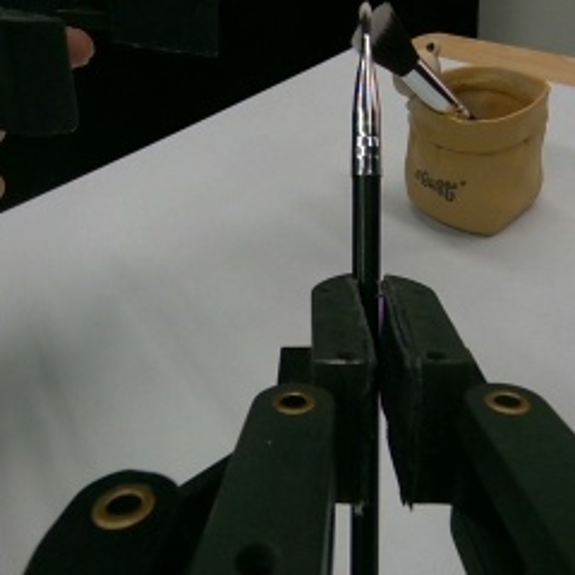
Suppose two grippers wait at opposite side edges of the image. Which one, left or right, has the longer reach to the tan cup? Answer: left
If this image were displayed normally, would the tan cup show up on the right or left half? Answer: right
